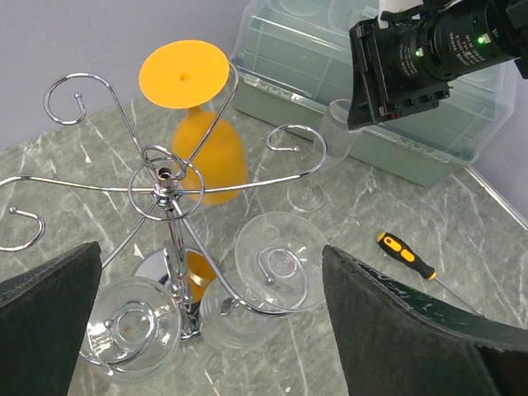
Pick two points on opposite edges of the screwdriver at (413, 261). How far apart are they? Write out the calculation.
Physical size ≈ 18.5 cm
Endpoints: (379, 235), (473, 306)
Apparent size = √((473 - 379)² + (306 - 235)²) = 118 px
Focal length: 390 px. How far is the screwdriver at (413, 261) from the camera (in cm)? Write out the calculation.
Distance from the camera = focal length · physical size / apparent size = 390 · 18.5 / 118 = 61.1 cm
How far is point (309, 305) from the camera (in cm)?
24.0
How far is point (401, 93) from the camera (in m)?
0.374
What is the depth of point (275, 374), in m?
0.534
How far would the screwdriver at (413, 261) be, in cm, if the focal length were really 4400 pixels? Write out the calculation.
Distance from the camera = focal length · physical size / apparent size = 4400 · 18.5 / 118 = 689.8 cm
